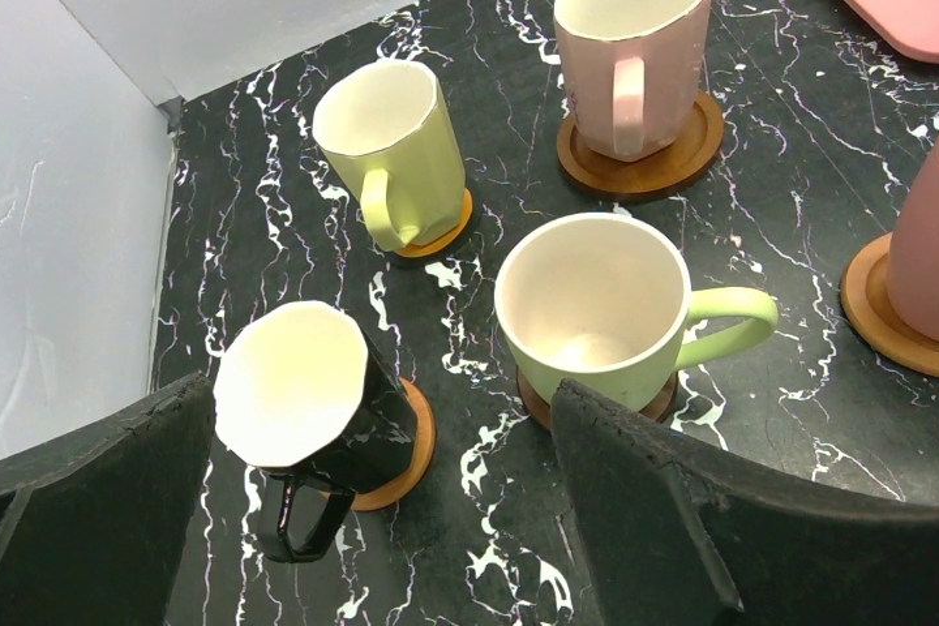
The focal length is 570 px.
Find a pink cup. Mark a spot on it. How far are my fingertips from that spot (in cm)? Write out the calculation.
Where the fingertips would meet: pixel (381, 386), depth ≈ 14.9 cm
Pink cup: pixel (629, 42), depth ≈ 29.4 cm
Forward = object depth - fingertip depth = 29.4 - 14.9 = 14.5 cm
Right of the fingertips ≈ 12.8 cm
Down from the fingertips ≈ -16.3 cm
Distance = √(forward² + right² + down²) = √(14.5² + 12.8² + (-16.3)²) = 25.3 cm
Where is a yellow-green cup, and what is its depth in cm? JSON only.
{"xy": [601, 305], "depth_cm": 29.9}
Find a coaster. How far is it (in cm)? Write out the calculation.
Pixel: (920, 352)
Edge pixels: (858, 255), (922, 372)
Apparent size = √((922 - 858)² + (372 - 255)²) = 133 px
True size ≈ 7.0 cm
Depth = focal length × true size / apparent size = 570 × 7.0 / 133 = 30.0 cm
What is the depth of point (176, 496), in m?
0.122
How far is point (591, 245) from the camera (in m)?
0.272
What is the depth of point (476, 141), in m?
0.463
